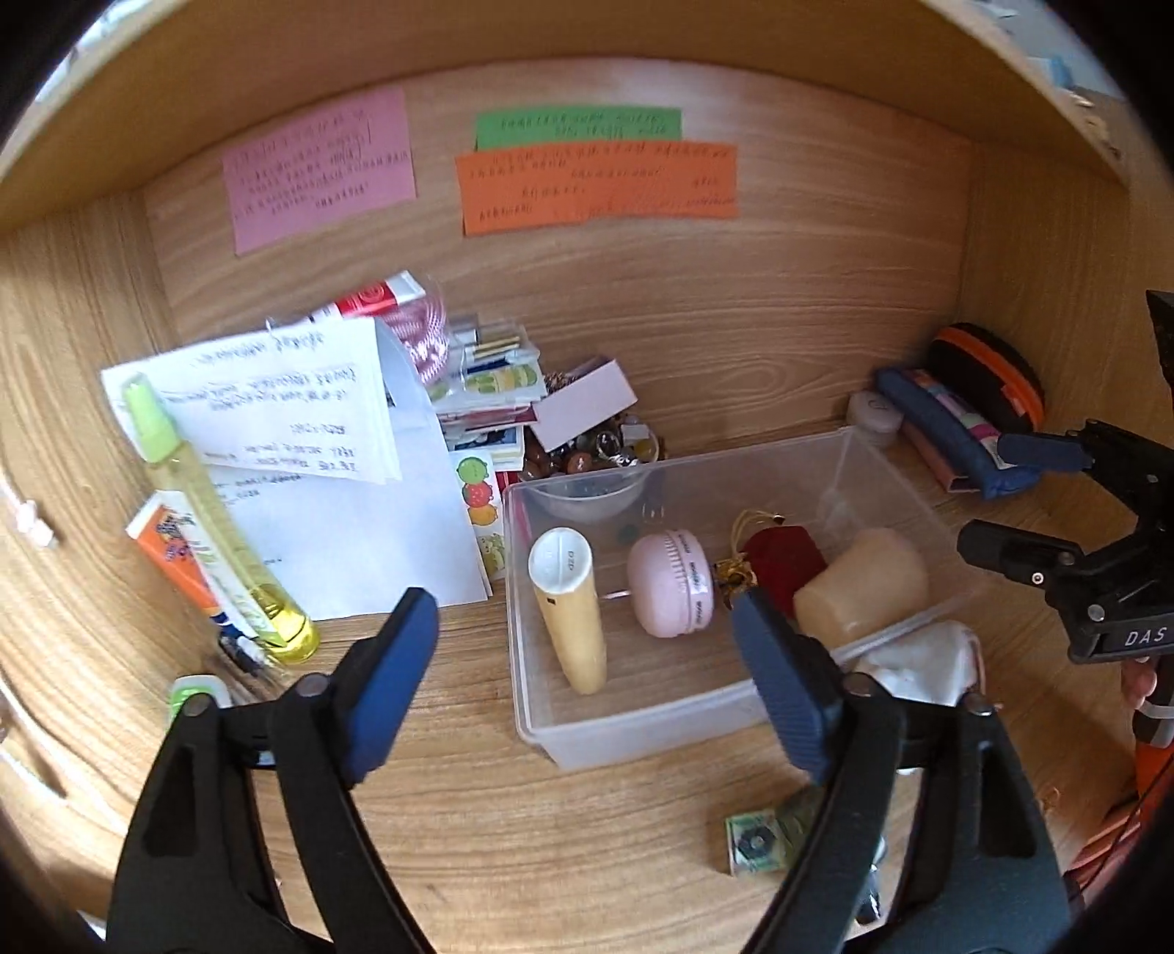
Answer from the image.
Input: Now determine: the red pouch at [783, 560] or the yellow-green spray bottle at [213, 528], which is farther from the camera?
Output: the red pouch
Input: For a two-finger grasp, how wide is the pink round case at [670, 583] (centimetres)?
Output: about 4.5 cm
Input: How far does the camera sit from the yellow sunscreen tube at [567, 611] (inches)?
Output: about 7.2 in
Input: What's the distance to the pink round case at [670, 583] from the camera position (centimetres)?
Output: about 22.8 cm
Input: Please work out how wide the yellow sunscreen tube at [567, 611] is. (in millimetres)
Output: about 26 mm
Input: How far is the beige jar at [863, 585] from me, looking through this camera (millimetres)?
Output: about 210 mm
